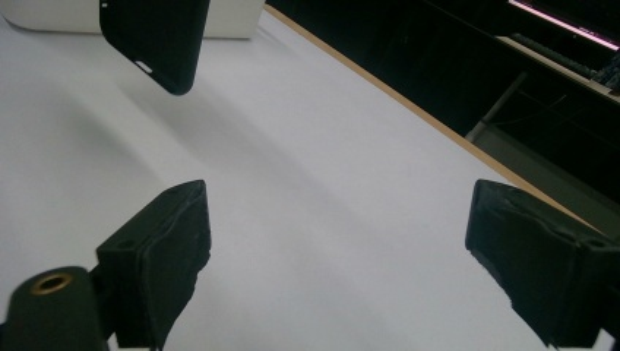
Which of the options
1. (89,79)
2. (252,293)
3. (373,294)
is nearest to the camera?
(252,293)

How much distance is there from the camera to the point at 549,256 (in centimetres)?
6.5

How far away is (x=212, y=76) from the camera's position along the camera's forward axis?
0.331 metres

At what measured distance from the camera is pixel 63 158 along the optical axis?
0.192 metres

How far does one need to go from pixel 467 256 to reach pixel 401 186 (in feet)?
0.274

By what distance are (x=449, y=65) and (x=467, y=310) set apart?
6.132ft

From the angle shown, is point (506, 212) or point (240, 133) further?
point (240, 133)

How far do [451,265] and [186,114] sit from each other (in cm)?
24.8

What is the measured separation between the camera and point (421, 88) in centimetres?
193.3

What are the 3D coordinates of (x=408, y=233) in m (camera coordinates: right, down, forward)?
(0.081, 0.048, 0.260)

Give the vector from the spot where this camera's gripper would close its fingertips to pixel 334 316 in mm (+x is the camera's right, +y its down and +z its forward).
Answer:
(5, 74, 69)

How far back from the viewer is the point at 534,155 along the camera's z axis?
1525mm

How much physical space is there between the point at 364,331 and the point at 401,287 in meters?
0.047

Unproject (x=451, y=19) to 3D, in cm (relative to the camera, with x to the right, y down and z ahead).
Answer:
(46.1, -50.6, 102.7)

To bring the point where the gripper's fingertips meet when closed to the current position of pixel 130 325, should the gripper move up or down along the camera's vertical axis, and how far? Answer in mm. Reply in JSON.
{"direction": "down", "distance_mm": 23}

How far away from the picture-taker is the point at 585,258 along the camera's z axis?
6.0 centimetres

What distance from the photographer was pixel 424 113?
54.7 centimetres

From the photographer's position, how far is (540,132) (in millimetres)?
1577

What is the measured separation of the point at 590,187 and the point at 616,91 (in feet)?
1.990

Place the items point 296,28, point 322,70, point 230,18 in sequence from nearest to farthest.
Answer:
point 230,18
point 322,70
point 296,28

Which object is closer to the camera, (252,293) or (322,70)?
(252,293)

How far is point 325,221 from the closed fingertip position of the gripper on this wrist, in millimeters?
126

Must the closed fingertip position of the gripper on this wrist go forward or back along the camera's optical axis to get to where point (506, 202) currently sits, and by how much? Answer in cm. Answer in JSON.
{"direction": "back", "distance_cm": 3.4}

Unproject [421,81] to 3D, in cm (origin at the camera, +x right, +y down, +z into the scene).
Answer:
(67.7, -56.6, 191.0)

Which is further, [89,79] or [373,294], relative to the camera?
[89,79]

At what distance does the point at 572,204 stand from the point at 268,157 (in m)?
1.736

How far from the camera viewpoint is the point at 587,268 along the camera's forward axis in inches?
2.36
